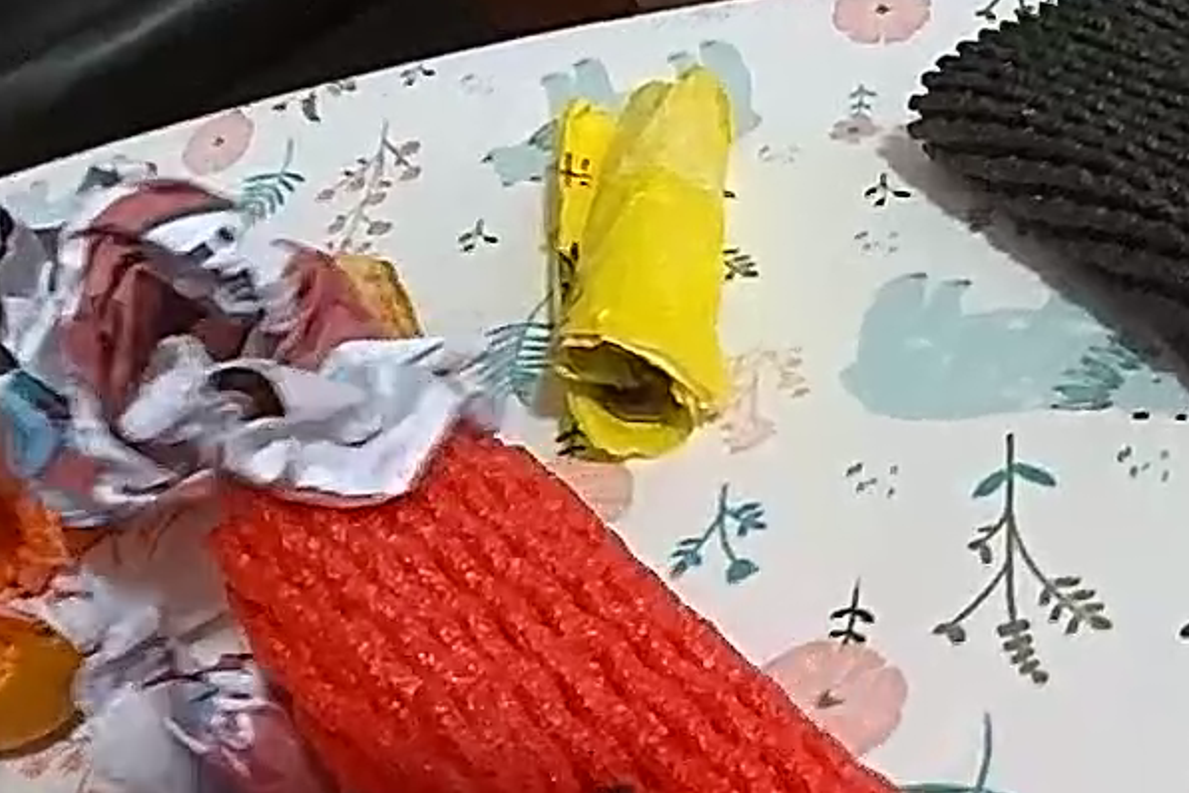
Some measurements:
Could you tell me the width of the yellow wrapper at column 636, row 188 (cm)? ~3.0 centimetres
